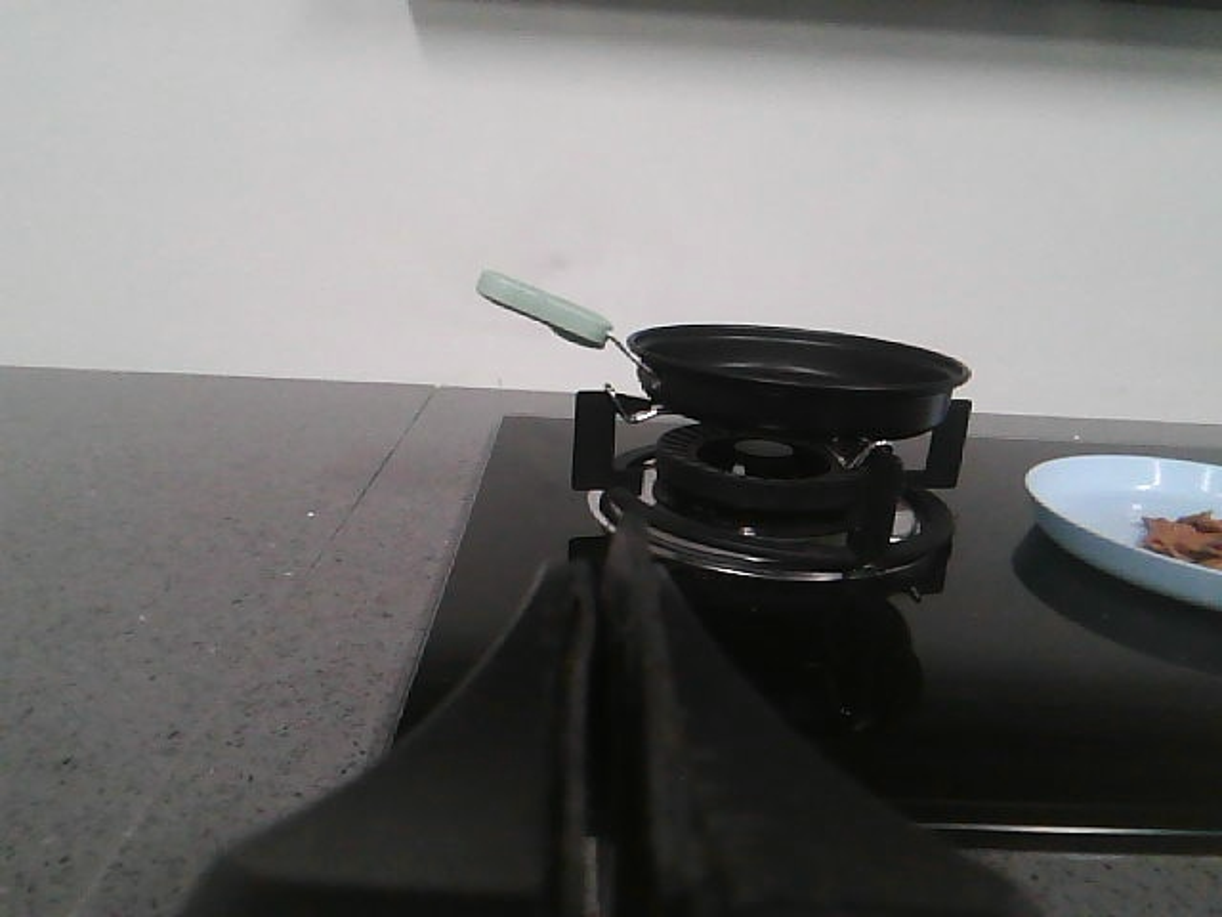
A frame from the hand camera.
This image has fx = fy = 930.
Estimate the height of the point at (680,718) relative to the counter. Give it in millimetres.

129 mm

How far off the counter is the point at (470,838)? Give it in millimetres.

133 mm

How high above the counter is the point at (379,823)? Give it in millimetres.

133 mm

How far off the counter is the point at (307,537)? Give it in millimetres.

0 mm

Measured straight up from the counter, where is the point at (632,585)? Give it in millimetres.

127 mm

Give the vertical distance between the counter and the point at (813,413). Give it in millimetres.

75 mm

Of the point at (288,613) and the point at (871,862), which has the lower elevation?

the point at (288,613)

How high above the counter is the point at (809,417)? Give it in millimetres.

73 mm

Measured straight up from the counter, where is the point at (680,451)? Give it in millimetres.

39 mm

